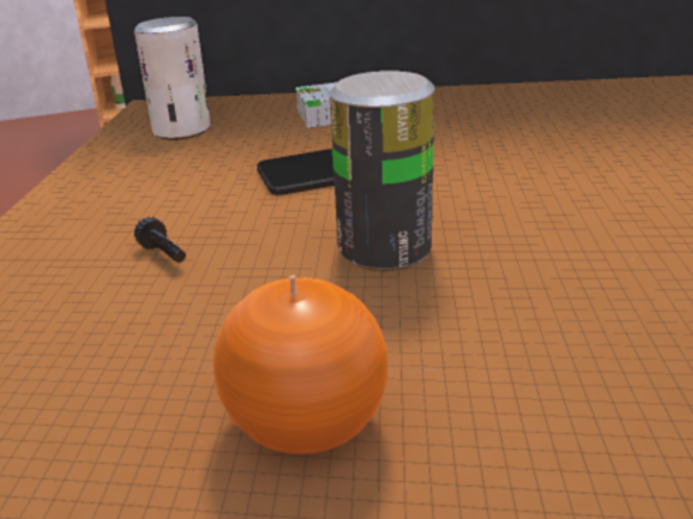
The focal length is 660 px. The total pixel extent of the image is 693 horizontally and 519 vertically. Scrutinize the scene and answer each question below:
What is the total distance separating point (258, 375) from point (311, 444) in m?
0.04

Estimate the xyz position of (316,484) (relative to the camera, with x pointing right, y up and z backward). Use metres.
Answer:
(-0.014, -0.100, -0.305)

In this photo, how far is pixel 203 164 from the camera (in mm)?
640

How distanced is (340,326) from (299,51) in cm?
59.6

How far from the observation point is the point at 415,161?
1.374 feet

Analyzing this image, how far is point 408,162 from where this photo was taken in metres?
0.42

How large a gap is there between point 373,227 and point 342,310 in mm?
149

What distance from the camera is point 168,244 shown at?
466 millimetres

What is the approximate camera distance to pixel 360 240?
44.5 cm

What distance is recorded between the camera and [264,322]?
0.943 feet

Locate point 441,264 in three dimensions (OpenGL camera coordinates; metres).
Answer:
(0.064, -0.003, -0.463)

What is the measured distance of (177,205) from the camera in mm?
561

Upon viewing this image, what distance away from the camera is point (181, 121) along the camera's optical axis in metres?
0.69

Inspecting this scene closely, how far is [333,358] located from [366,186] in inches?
6.59

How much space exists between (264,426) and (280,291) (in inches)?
2.33

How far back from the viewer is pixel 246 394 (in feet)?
0.93

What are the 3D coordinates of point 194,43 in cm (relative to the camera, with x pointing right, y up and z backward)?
(-15.9, 22.7, -66.8)

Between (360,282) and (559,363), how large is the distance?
13.2 cm
